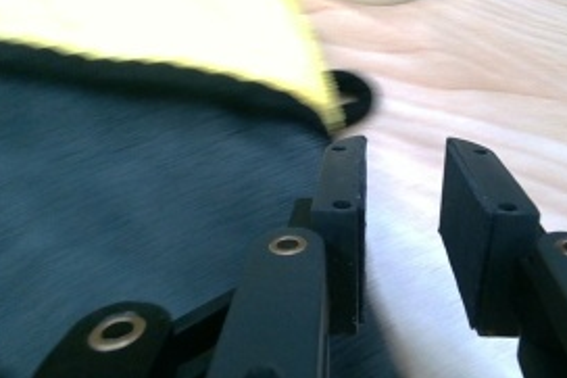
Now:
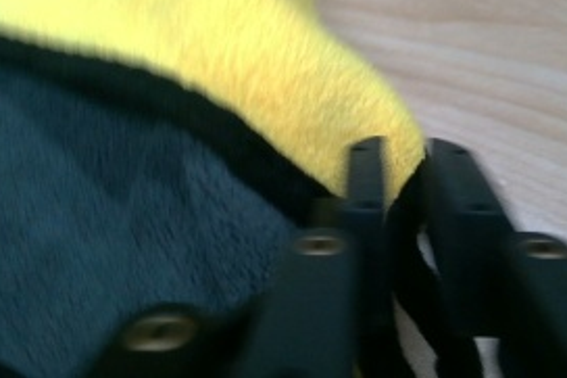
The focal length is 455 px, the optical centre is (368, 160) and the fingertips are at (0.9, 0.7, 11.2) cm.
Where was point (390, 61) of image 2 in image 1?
[407, 128]
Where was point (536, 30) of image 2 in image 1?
[546, 102]
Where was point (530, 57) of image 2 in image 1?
[540, 130]
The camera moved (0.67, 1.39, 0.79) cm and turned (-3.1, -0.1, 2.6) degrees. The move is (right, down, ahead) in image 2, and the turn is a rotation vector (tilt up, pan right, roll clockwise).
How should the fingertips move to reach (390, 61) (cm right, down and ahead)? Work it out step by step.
Same point in image 1: (407, 128)
Lens distortion: small
Corrected for the turn = (407, 128) rotated by (3.1, 0.1, -2.6) degrees = (406, 101)
Shift in y = 101 − 61 = 40 px
Pixels from centre = 101 − 160 = -59 px
Depth = (focal length × move down − pixels from centre × move ahead) ÷ shift = (455 × 1.39 − (-59) × 0.79) ÷ 40 = (632.45 − (-46.61)) ÷ 40 = 679.06 ÷ 40 = 17.0 cm
Right of the camera = (x − centre x) × depth ÷ focal length = (390 − 368) × 17.0 ÷ 455 = 0.8 cm
Down from the camera = (y − centre y) × depth ÷ focal length = (61 − 160) × 17.0 ÷ 455 = -3.7 cm
From the fingertips = (right, down, depth) − fingertips = (0.8, -3.7, 17.0) − (0.9, 0.7, 11.2) = (-0.1, -4.4, 5.8) cm
Between the fingers? no
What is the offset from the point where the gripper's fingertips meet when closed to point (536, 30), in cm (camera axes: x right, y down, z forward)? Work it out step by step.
Same point in image 1: (546, 102)
Lens distortion: small
Corrected for the turn = (546, 102) rotated by (3.1, 0.1, -2.6) degrees = (545, 69)
Shift in y = 69 − 30 = 39 px
Pixels from centre = 69 − 160 = -91 px
Depth = (focal length × move down − pixels from centre × move ahead) ÷ shift = (455 × 1.39 − (-91) × 0.79) ÷ 39 = (632.45 − (-71.89)) ÷ 39 = 704.34 ÷ 39 = 18.1 cm
Right of the camera = (x − centre x) × depth ÷ focal length = (536 − 368) × 18.1 ÷ 455 = 6.7 cm
Down from the camera = (y − centre y) × depth ÷ focal length = (30 − 160) × 18.1 ÷ 455 = -5.2 cm
From the fingertips = (right, down, depth) − fingertips = (6.7, -5.2, 18.1) − (0.9, 0.7, 11.2) = (5.8, -5.9, 6.9) cm
Between the fingers? no
